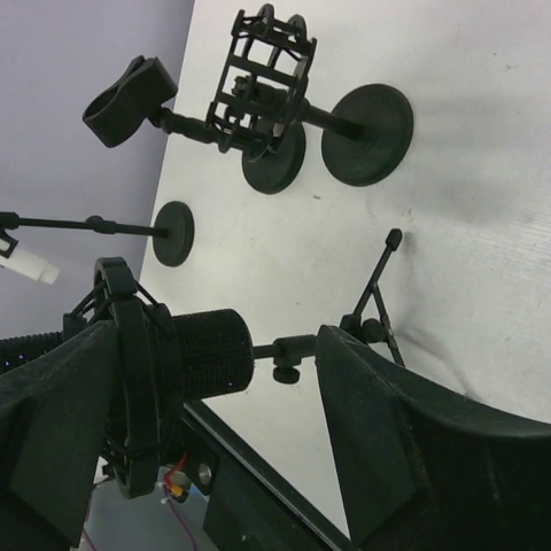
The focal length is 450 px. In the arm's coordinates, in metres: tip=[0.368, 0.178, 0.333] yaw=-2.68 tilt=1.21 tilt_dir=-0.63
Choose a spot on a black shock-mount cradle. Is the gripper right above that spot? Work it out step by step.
Black shock-mount cradle: at (256, 114)
Spot straight below the gripper: (545, 328)
Gap right in the image ≈ -0.118 m
Gap up in the image ≈ 0.159 m
Image right, in the arm's axes = (cos(yaw), sin(yaw)) = (cos(-2.68), sin(-2.68)) = (-0.895, -0.445)
Image up, in the arm's axes = (-sin(yaw), cos(yaw)) = (0.445, -0.895)
Move = gap right * image right + gap up * image up = -0.118 * (-0.895, -0.445) + 0.159 * (0.445, -0.895) = (0.176, -0.090) m
Target = tip + move = (0.368, 0.178) + (0.176, -0.090) = (0.544, 0.088) m
Length of the move = sqrt(0.176^2 + (-0.090)^2) = 0.198 m
Lined up (within 0.02 m)? 0.198 >= 0.02, so no
